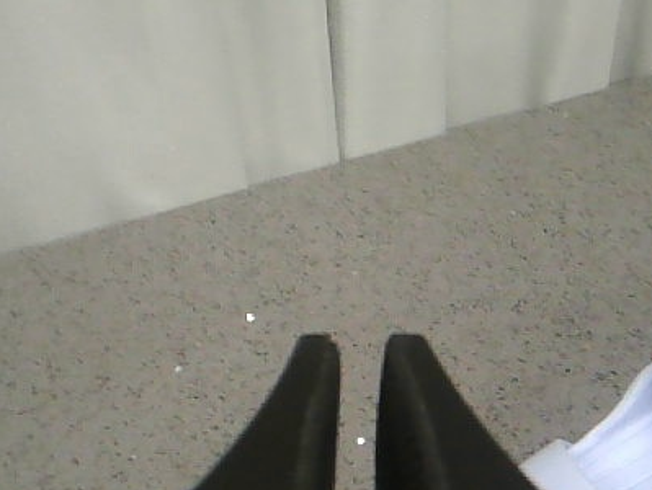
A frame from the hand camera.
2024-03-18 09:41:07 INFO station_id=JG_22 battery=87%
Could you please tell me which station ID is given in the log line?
JG_22
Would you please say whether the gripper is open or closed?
The gripper is slightly open, with a narrow gap between its fingers.
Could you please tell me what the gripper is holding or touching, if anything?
Nothing that can be seen
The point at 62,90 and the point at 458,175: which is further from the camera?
point at 458,175
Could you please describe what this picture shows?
Two dark, blurry gripper fingers reach over a speckled grey-brown surface with a few small white specks, with a pale curtain-like backdrop behind and part of a white object at the lower right.
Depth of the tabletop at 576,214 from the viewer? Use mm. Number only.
548
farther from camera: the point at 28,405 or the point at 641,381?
point at 28,405
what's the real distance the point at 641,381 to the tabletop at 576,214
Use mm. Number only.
208
